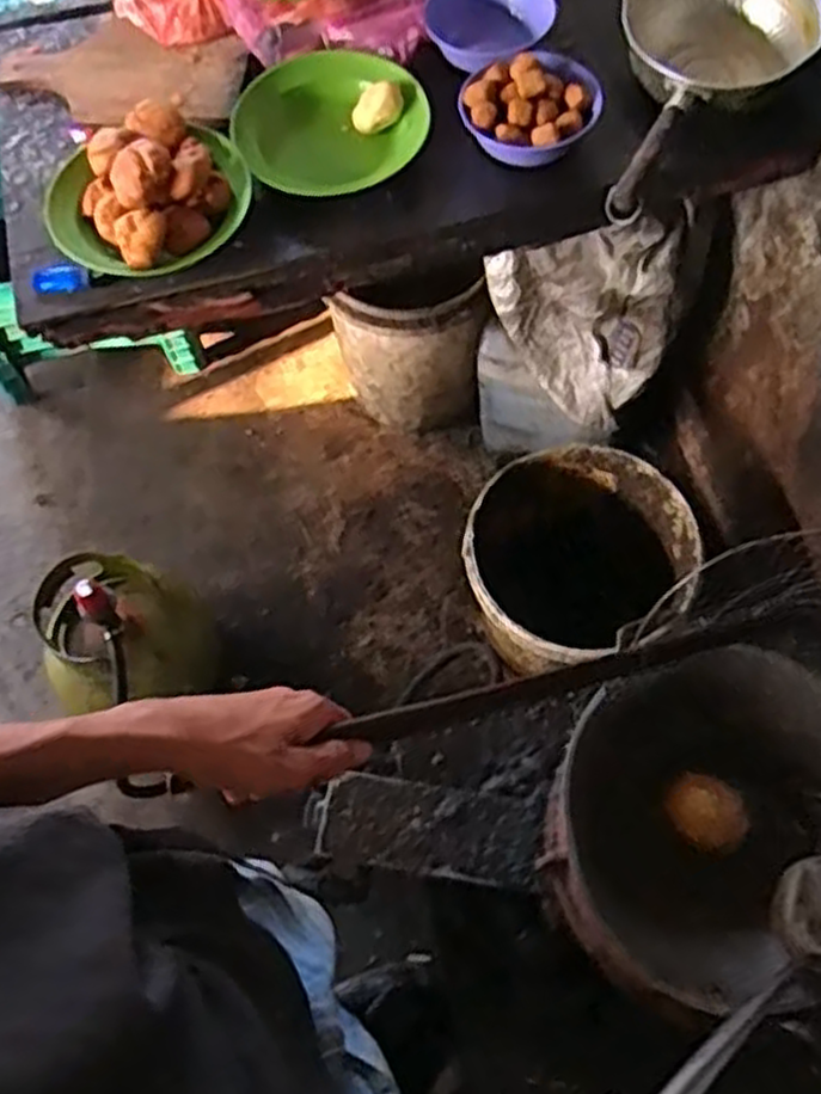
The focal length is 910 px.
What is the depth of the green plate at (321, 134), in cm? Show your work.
Endpoints: (230, 124), (431, 124)
True span ~ 22.5 cm
Apparent span = 431 - 230 = 201 px
Distance = focal length * true span / apparent span = 910 * 22.5 / 201 = 101.9 cm
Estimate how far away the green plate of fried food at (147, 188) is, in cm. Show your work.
Endpoints: (45, 193), (252, 193)
True span ~ 21.8 cm
Apparent span = 252 - 45 = 207 px
Distance = focal length * true span / apparent span = 910 * 21.8 / 207 = 95.8 cm
